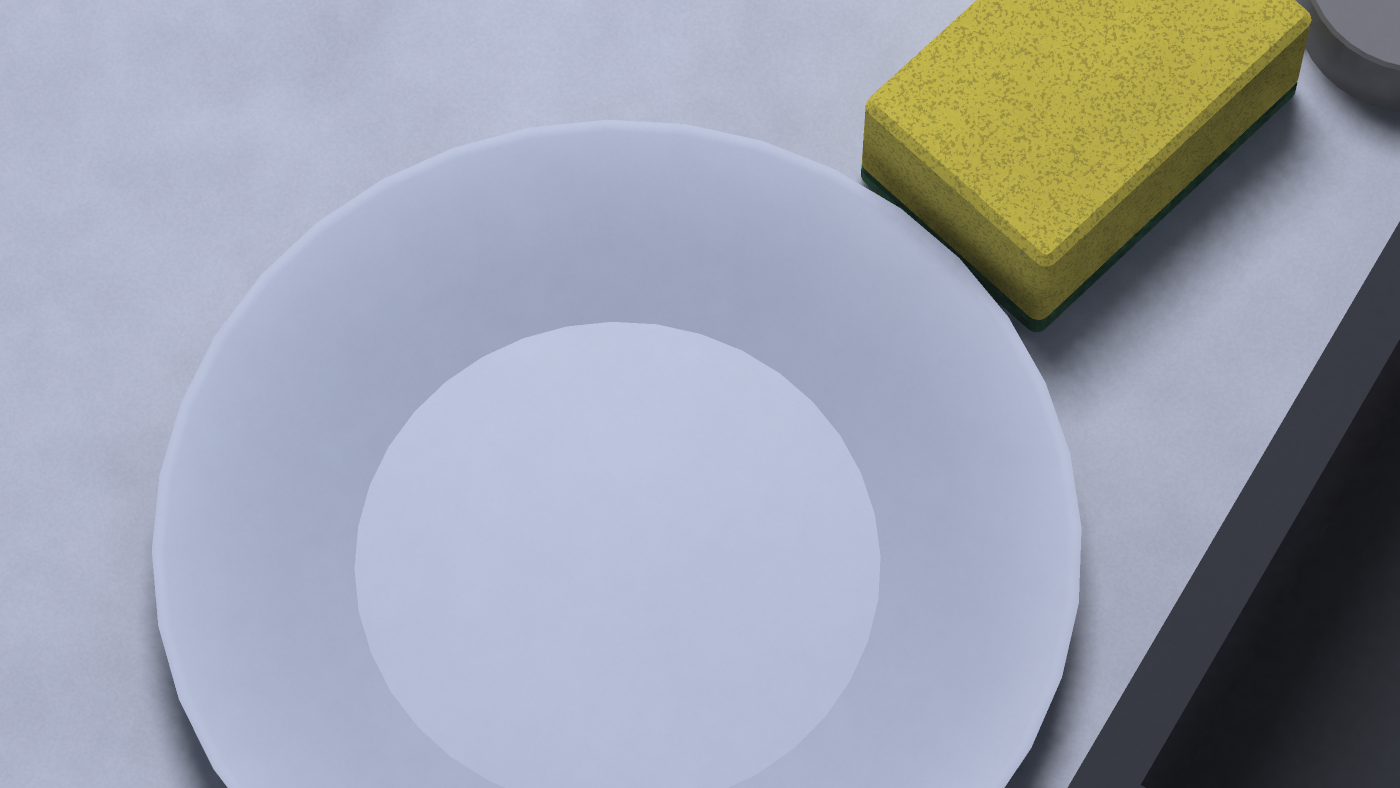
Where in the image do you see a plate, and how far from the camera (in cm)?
(617,487), 136.4 cm

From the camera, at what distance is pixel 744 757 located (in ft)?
4.39

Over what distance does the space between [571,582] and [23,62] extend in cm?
18.7

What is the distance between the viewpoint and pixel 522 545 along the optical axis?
53.46 inches

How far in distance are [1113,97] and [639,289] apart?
0.12 m

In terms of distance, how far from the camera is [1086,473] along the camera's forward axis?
1370 mm

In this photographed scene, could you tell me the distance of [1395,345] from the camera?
1301 millimetres

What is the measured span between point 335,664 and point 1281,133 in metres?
0.26

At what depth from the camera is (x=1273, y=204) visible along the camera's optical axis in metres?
1.40

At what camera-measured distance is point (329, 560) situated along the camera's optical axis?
4.442 ft

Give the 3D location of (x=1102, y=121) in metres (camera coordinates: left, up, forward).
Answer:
(-0.092, 0.062, 1.361)

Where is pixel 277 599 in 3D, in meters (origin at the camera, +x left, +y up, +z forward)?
(0.095, -0.046, 1.345)

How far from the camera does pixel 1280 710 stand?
4.410 feet

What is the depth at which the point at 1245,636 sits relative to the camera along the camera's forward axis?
1.31 meters

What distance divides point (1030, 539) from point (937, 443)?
3.3cm
